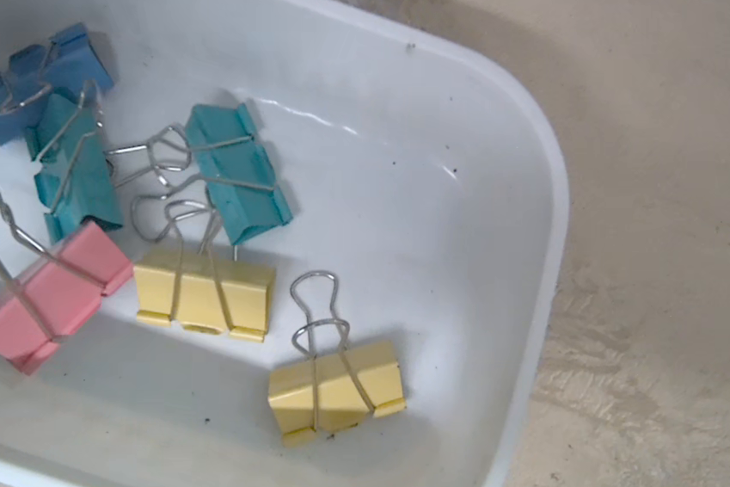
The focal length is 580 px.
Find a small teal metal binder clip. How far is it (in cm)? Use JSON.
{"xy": [221, 131], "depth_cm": 25.0}
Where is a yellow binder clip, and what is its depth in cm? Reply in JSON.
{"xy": [329, 389], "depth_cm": 22.2}
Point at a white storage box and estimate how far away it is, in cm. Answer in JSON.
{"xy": [410, 141], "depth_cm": 25.4}
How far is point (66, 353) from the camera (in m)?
0.235
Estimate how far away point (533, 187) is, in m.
0.206
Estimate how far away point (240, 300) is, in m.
0.229
